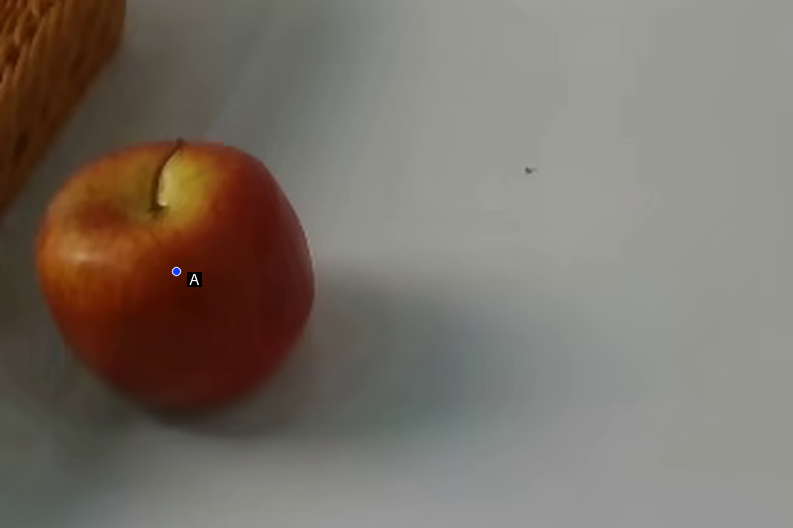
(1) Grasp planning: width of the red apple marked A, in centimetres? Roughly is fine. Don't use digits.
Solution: eight centimetres
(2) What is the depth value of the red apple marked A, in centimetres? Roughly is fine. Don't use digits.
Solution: forty-three centimetres
